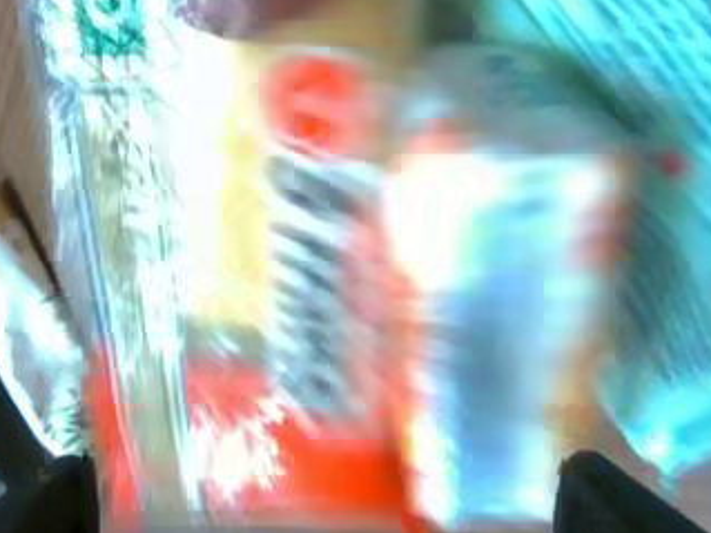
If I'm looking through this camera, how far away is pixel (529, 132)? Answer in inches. 4.6
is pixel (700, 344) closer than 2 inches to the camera no
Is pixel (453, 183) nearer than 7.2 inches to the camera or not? yes
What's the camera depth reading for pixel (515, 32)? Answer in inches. 5.2
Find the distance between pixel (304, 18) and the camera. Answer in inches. 5.1
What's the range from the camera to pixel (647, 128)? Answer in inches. 4.7
